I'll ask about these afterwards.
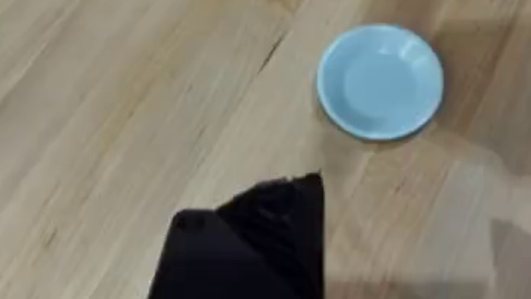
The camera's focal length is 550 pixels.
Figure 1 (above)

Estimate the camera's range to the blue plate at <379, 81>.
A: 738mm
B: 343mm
B
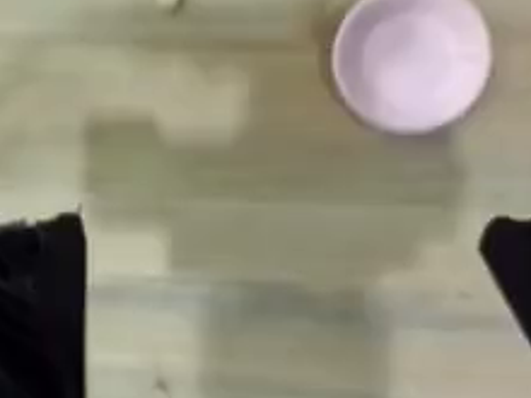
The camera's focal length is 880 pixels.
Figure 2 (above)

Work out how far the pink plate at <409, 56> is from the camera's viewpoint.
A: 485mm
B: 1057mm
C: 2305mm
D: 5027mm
A
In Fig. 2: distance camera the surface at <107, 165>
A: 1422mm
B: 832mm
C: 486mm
C
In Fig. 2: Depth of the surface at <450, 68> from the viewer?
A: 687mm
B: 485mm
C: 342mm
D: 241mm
B
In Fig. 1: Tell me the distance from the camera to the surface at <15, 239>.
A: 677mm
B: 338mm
B
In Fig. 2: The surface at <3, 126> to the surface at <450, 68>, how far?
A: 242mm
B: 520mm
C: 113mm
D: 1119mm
A
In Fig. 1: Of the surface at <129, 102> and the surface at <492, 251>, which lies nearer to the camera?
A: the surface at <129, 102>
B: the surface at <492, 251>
B
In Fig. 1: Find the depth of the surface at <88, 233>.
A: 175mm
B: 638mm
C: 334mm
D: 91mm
C
